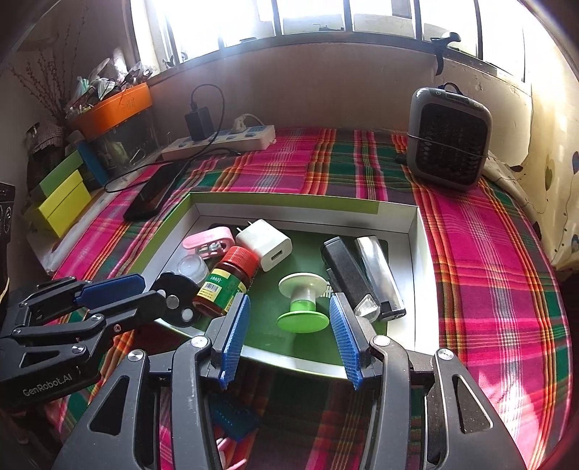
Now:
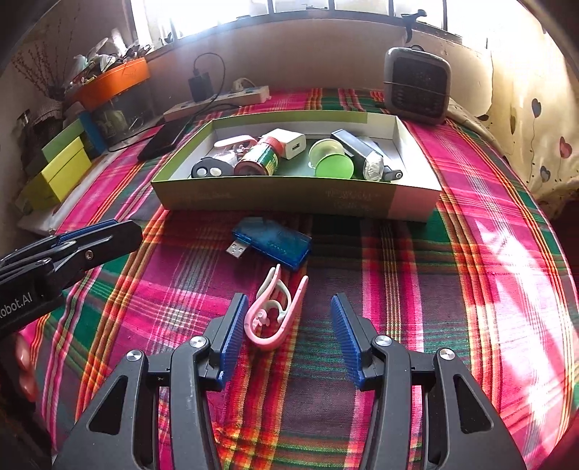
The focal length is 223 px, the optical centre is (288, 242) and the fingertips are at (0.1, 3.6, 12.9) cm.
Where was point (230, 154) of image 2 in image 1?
[198, 261]
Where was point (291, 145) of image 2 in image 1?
[269, 255]
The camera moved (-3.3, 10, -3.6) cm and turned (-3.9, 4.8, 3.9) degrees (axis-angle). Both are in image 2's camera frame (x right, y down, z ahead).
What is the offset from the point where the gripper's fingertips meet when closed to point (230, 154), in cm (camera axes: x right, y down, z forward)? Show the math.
Match in image 1: (198, 261)
Lens distortion: too large to triangulate
Estimated depth: about 21.2 cm
Right of the camera: about -5.9 cm
Down from the camera: about -9.1 cm
Offset = (right, down, depth) - fingertips = (-5.9, -9.1, 21.2) - (0.1, 3.6, 12.9) = (-6.0, -12.7, 8.3) cm
If I closed now, would that point be between the fingertips? no
